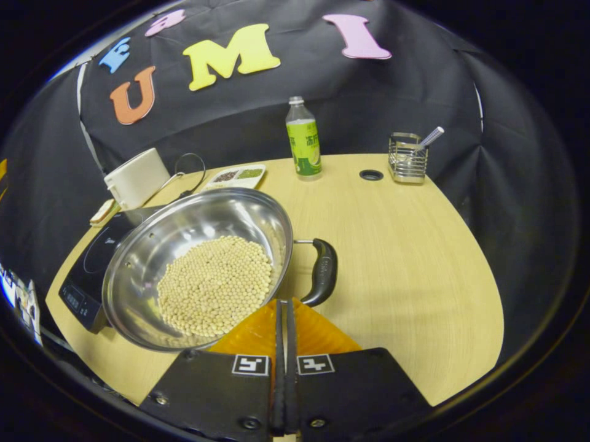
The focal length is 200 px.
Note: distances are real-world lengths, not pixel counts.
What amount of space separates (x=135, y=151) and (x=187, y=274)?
33.70 inches

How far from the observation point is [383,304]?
0.188 metres

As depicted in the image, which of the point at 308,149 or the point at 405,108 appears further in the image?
the point at 405,108

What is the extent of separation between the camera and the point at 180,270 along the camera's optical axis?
0.264 meters

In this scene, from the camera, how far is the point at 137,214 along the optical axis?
360 millimetres

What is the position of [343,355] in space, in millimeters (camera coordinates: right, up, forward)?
(23, -65, 65)

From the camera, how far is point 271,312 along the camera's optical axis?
0.119m

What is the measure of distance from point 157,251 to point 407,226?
0.420 m

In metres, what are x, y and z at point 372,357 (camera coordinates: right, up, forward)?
(0.035, -0.066, 0.061)

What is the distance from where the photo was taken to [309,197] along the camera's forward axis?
386mm

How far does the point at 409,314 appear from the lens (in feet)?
0.557

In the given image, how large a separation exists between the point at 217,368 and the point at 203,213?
11.72 inches

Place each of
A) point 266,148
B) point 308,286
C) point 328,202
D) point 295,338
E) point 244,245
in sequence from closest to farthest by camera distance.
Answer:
point 295,338 < point 308,286 < point 244,245 < point 328,202 < point 266,148

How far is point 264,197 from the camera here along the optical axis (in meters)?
0.273

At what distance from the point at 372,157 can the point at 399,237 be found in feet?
1.144

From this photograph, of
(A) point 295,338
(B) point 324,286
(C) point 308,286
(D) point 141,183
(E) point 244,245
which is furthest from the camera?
(D) point 141,183

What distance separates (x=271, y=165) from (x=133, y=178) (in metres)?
0.454

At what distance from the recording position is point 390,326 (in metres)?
0.164

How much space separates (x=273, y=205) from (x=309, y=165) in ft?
0.666

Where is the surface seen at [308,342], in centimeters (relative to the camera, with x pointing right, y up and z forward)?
(0.9, -7.2, 8.6)

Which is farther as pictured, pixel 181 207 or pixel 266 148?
pixel 266 148

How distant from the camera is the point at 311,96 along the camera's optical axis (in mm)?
535
